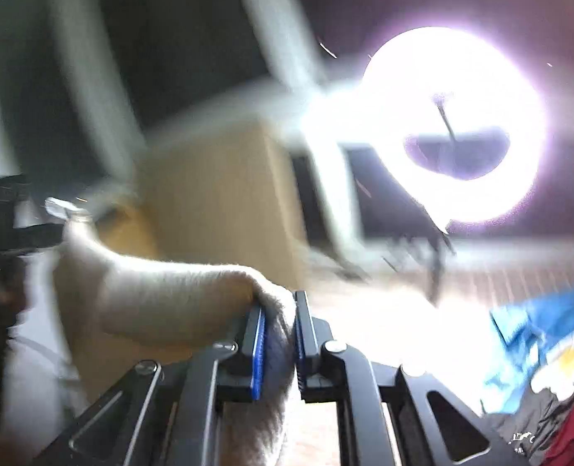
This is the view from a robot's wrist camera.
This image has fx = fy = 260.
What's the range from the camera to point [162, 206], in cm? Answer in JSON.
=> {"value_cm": 76.1}
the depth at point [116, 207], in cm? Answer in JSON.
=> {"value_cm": 78.2}
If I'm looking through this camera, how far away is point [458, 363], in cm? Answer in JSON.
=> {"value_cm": 35.1}
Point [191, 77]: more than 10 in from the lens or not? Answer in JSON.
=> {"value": true}
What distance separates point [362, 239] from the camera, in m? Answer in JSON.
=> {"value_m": 0.693}
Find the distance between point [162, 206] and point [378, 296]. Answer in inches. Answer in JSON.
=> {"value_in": 27.1}
